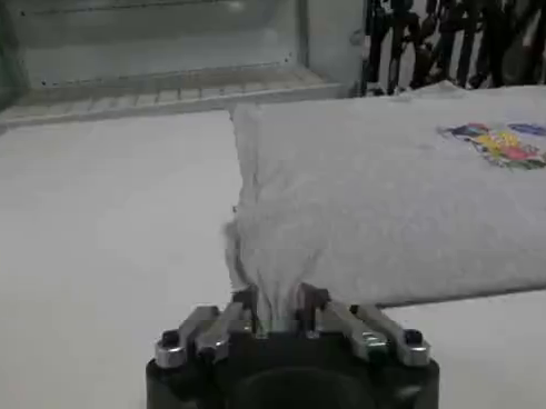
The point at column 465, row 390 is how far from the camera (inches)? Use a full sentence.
The point at column 465, row 390 lies at roughly 7.0 inches from the camera.
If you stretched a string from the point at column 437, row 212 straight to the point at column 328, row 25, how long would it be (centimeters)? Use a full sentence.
The actual distance between the point at column 437, row 212 and the point at column 328, row 25 is close to 106.2 centimeters.
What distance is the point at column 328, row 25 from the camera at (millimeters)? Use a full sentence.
The point at column 328, row 25 has a depth from the camera of 1197 millimeters.
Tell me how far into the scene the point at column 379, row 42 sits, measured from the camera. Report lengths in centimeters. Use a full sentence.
The point at column 379, row 42 lies at roughly 119.2 centimeters from the camera.
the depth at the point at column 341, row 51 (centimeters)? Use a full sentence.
From where the picture was taken, the point at column 341, row 51 is about 124.0 centimeters away.
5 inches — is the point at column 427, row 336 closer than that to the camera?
No.
